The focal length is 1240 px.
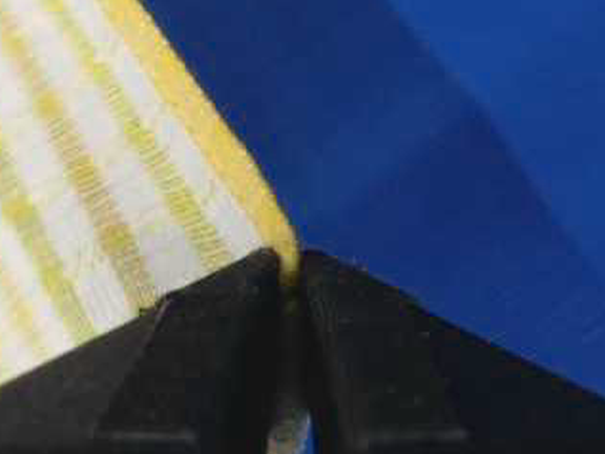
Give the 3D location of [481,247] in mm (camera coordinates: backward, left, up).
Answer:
(-218, -32, -4)

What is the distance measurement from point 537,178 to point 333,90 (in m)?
0.040

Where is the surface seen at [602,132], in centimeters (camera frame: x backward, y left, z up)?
(-22.0, -5.3, 1.7)

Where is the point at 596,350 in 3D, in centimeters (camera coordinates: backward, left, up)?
(-21.1, -5.0, -2.1)

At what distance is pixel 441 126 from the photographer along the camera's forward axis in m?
0.224

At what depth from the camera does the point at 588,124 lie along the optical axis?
220mm

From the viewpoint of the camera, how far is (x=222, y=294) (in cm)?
13.5

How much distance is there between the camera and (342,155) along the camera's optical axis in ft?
0.737

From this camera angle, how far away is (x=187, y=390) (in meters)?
0.100

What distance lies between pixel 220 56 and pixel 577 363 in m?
0.085

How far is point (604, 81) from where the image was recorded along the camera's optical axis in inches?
8.75

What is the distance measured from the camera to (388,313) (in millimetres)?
125

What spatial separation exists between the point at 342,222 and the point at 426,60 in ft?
0.111

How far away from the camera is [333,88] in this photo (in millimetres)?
228

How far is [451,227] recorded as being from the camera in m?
0.219
